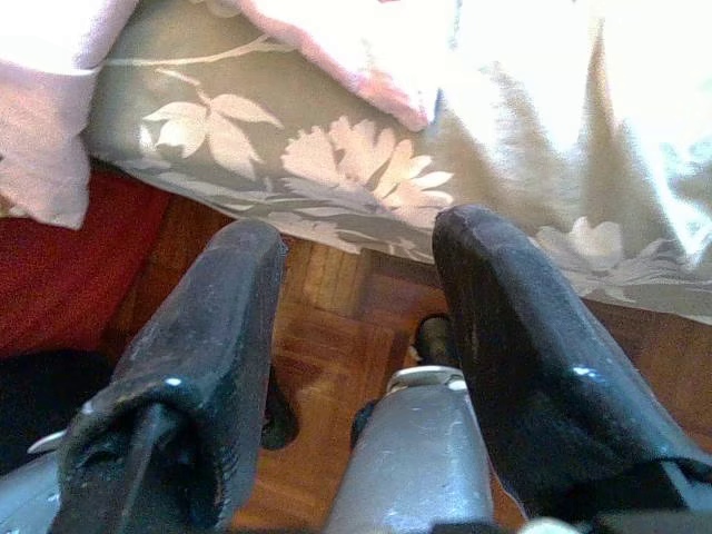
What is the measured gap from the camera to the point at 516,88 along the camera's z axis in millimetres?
227

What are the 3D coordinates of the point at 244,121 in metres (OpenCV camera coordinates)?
(-0.066, -0.087, 0.271)

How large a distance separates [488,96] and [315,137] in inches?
3.91

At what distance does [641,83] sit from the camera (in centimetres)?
21.7

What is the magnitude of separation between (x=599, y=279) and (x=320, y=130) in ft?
0.725

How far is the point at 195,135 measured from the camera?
285mm

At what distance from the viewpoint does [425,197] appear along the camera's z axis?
0.884ft

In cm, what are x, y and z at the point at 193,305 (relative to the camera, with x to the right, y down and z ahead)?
(-2.2, 0.6, 6.2)

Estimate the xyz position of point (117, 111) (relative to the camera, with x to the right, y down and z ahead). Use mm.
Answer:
(-151, -99, 285)

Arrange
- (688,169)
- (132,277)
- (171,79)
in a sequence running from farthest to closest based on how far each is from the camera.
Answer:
(132,277) → (171,79) → (688,169)

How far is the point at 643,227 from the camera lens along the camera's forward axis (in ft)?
0.800

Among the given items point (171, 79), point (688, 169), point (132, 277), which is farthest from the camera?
point (132, 277)

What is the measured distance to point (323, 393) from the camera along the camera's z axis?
71.5 centimetres

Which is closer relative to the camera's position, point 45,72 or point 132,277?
point 45,72

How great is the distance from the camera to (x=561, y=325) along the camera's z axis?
5.8cm

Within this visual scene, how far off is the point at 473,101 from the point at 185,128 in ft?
0.584

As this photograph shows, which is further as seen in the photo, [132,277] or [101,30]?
[132,277]

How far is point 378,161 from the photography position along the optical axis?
0.856ft

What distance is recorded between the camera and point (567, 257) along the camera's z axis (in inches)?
11.22

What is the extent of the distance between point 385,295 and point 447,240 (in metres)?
0.598

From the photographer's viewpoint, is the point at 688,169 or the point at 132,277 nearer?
the point at 688,169

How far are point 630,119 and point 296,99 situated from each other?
175mm

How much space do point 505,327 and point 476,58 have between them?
204 millimetres
